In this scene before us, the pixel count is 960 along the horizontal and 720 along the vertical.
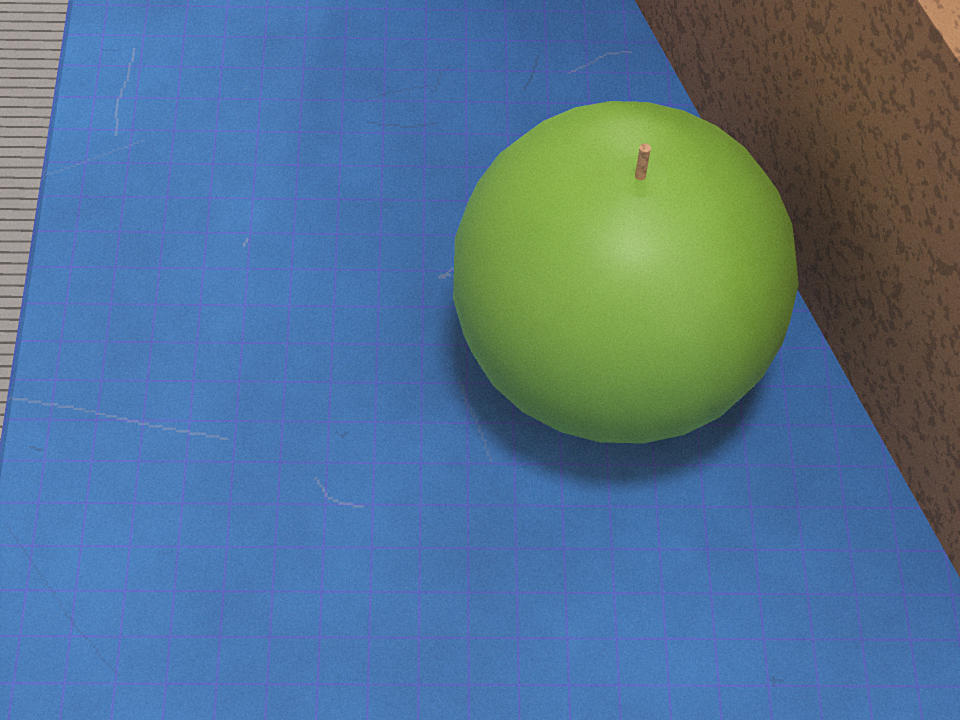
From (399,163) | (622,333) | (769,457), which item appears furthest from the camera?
(399,163)

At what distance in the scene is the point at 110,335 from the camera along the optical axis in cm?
46.4

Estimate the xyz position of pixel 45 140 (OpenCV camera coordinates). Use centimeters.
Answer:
(-39.0, -19.7, 159.0)

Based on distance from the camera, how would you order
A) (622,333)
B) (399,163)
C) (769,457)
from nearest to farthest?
(622,333) < (769,457) < (399,163)

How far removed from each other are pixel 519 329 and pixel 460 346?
0.064 meters

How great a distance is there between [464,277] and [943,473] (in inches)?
4.91

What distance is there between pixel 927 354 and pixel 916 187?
0.042 metres

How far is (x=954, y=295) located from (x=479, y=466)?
0.125m

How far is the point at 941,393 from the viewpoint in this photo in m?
0.415

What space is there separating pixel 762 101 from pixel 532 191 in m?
0.091

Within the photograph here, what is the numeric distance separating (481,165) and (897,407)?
0.136m

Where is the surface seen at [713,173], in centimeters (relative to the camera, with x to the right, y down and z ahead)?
(5.3, -4.3, 40.4)

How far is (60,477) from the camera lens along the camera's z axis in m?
0.442

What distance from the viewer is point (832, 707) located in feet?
1.364

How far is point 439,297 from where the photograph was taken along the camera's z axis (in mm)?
474

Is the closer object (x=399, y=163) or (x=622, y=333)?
(x=622, y=333)

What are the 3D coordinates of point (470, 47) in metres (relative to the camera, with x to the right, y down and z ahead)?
(-0.003, -0.092, 0.520)

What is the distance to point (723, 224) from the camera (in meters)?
0.398

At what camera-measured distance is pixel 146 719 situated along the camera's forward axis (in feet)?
1.344

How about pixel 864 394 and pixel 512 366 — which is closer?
pixel 512 366

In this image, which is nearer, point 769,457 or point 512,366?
point 512,366

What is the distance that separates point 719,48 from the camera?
481mm

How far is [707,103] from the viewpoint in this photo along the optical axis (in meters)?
0.501
